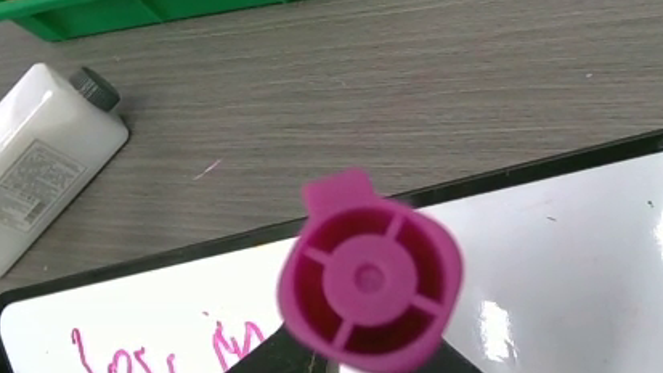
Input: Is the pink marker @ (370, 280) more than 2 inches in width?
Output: No
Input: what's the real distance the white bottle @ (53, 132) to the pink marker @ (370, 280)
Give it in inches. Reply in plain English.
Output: The vector from the white bottle @ (53, 132) to the pink marker @ (370, 280) has a length of 17.6 inches.
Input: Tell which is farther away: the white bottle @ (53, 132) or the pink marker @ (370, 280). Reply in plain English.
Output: In this photo, of the white bottle @ (53, 132) and the pink marker @ (370, 280), the more distant one is the white bottle.
